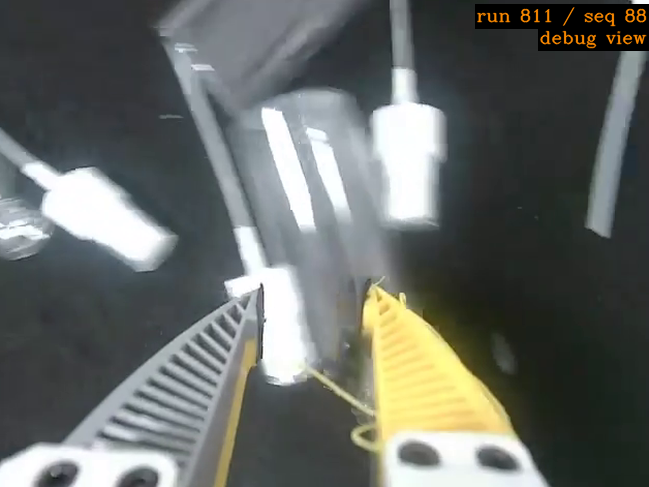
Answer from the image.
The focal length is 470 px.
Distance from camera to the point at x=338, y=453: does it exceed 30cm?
No

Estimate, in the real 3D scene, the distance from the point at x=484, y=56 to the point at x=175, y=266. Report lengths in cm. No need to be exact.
Around 17cm

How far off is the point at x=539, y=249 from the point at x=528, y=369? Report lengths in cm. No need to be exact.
Around 5cm

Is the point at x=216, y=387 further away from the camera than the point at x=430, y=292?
No

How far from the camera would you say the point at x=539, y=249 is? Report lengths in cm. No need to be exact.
Around 19cm

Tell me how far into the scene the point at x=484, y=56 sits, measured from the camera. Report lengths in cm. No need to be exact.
Around 21cm

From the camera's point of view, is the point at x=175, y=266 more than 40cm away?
No

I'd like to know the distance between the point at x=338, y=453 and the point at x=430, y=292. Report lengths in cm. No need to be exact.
Around 8cm

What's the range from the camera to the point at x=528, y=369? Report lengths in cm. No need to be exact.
Around 19cm

